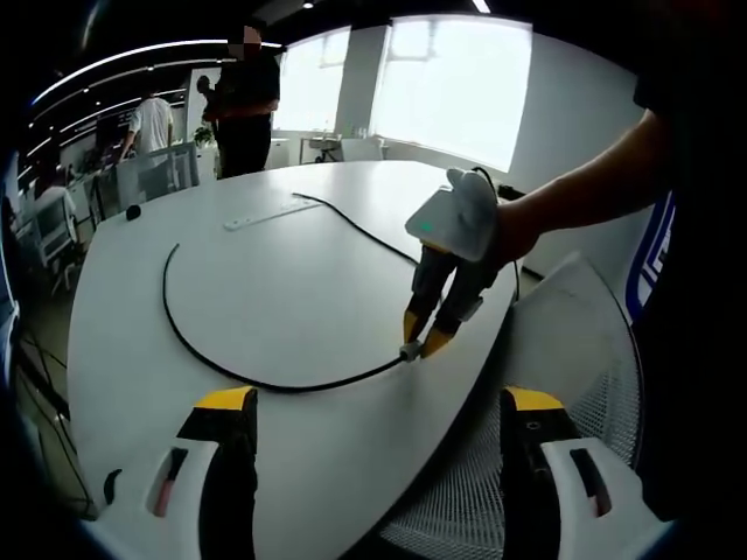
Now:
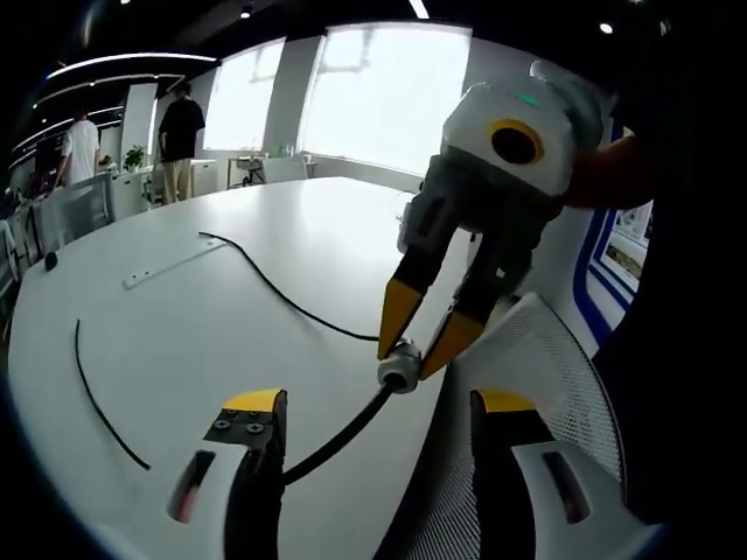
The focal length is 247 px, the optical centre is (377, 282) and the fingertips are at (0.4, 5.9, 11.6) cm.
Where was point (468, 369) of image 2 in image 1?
[525, 315]
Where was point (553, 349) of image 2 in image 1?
[596, 310]
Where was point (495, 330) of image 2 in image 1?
[548, 279]
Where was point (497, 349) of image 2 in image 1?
[550, 299]
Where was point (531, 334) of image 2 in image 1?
[578, 290]
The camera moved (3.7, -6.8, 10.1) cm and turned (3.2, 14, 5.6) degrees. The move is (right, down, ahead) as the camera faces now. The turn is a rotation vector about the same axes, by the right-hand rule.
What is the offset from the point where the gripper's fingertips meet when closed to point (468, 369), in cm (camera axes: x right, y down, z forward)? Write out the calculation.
In image 1: (525, 315)
Lens distortion: too large to triangulate
Estimated depth ≈ 31.8 cm
Right of the camera ≈ 13.0 cm
Down from the camera ≈ 12.3 cm
Offset = (right, down, depth) − fingertips = (13.0, 12.3, 31.8) − (0.4, 5.9, 11.6) = (12.6, 6.4, 20.2) cm
Would the fingertips close on that exact spot? no
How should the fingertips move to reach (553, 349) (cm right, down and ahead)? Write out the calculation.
In image 1: (596, 310)
Lens distortion: too large to triangulate
Estimated depth ≈ 20.6 cm
Right of the camera ≈ 18.8 cm
Down from the camera ≈ 7.1 cm
Offset = (right, down, depth) − fingertips = (18.8, 7.1, 20.6) − (0.4, 5.9, 11.6) = (18.4, 1.2, 9.0) cm
Would the fingertips close on that exact spot? no
